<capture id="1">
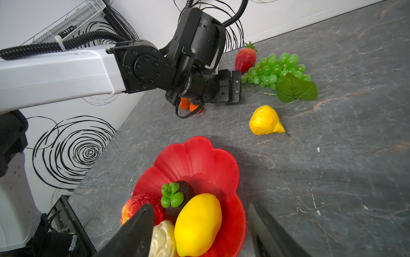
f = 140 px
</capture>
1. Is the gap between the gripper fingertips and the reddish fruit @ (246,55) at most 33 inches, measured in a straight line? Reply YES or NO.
YES
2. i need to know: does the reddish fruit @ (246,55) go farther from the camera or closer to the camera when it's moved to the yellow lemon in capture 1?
closer
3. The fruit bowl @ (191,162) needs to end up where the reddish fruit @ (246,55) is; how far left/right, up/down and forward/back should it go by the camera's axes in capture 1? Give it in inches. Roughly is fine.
6 inches to the right, then 11 inches up, then 3 inches forward
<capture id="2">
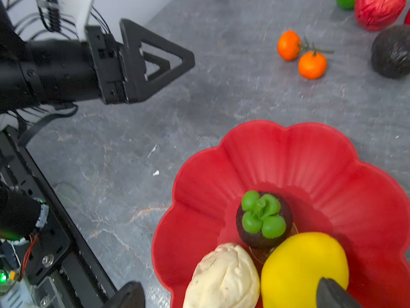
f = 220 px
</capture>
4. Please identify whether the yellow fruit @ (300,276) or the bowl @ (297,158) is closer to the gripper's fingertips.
the yellow fruit
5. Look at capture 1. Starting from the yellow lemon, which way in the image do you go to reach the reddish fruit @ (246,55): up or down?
up
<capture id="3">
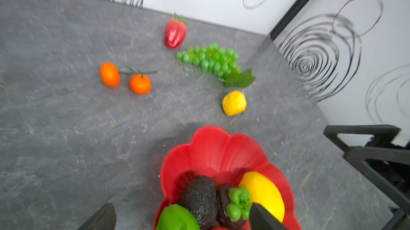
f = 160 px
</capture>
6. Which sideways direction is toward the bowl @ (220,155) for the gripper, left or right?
right
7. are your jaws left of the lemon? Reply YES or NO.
YES
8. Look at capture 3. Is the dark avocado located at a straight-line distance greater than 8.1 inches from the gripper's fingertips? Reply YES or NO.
NO
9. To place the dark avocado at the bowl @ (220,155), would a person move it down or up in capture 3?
up
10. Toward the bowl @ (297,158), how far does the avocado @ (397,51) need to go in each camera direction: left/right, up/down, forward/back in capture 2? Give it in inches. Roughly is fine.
5 inches to the left, then 5 inches down, then 0 inches back
